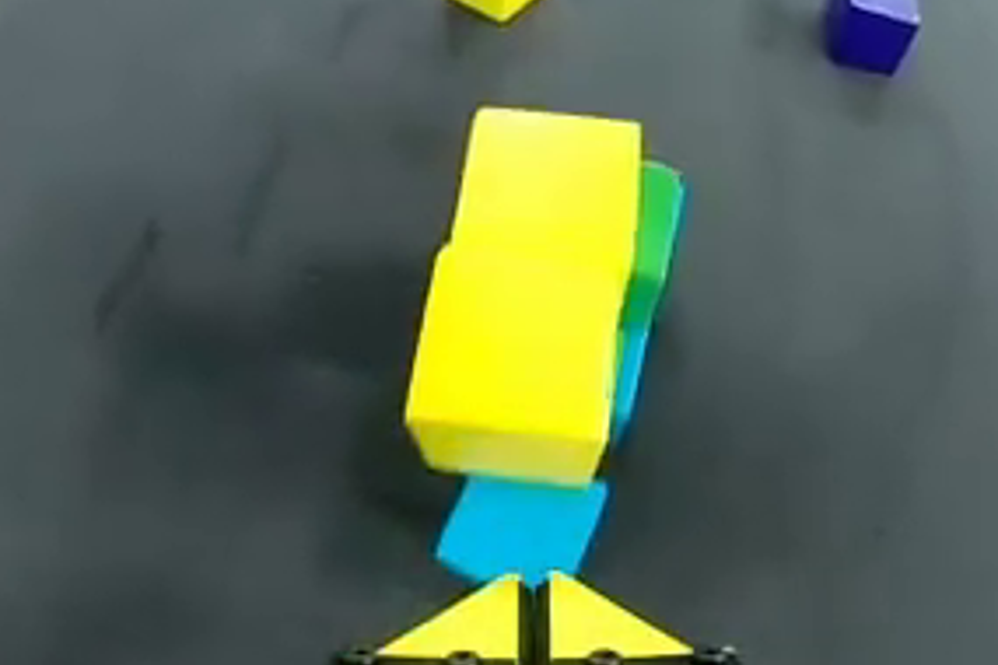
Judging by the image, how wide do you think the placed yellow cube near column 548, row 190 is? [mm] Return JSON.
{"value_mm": 31}
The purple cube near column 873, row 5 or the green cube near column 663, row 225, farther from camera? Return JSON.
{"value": "purple cube"}
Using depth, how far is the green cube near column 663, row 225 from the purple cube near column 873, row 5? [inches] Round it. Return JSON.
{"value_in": 6}
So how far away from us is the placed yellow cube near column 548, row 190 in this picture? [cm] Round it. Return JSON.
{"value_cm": 13}
